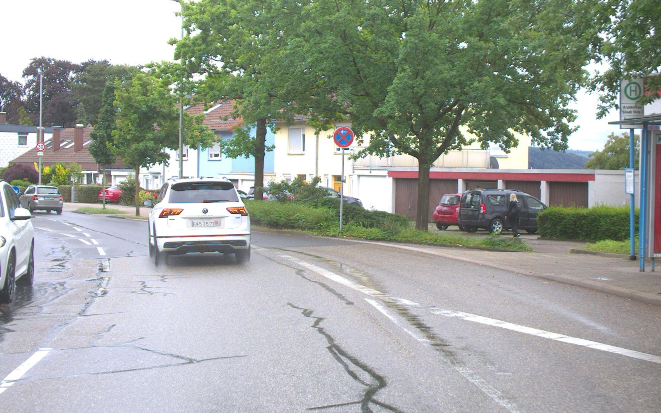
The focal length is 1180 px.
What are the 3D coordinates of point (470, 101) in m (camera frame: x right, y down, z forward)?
(4.10, -2.89, 33.99)

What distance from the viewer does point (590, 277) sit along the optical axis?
17.1 m

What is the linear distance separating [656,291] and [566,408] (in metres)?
7.29

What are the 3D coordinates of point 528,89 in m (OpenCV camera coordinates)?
(5.43, -3.04, 31.96)

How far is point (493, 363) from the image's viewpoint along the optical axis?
33.1ft

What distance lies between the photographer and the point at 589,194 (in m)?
45.9

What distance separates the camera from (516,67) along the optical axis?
35857mm

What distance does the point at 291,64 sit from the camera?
3381cm

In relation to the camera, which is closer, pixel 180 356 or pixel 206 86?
pixel 180 356

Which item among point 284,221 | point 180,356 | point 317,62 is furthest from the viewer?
point 284,221

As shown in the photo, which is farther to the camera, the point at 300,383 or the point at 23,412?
the point at 300,383

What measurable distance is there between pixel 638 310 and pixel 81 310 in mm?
6812

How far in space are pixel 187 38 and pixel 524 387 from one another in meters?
39.0

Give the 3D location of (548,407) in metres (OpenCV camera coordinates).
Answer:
(1.50, 1.39, 8.06)

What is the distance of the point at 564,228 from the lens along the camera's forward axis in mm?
40199

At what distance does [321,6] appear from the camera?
105 feet

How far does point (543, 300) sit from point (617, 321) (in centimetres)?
222

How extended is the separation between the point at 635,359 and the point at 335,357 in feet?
8.52

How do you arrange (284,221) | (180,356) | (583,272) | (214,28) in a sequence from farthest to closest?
(214,28) > (284,221) > (583,272) > (180,356)

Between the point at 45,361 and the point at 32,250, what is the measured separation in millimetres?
6726

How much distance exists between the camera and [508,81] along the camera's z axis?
108 ft

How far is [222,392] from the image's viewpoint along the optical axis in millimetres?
8787

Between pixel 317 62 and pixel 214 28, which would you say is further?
pixel 214 28
